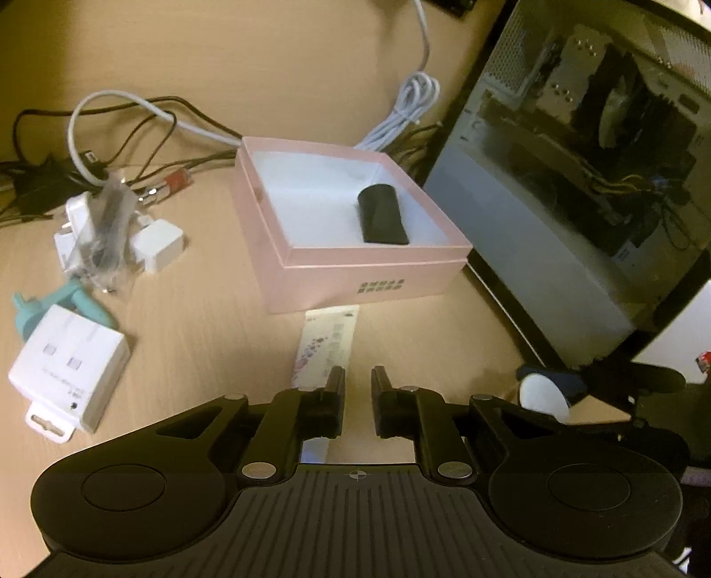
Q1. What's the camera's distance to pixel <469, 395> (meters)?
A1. The depth is 0.278 meters.

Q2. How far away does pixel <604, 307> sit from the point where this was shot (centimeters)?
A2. About 25.6 centimeters.

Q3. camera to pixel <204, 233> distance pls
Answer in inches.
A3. It's 11.7 inches away.

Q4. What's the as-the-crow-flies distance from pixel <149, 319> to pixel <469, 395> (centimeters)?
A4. Best guess: 27.4 centimeters.

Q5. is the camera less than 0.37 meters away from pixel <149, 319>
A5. Yes.

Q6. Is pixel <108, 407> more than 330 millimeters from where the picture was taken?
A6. No.

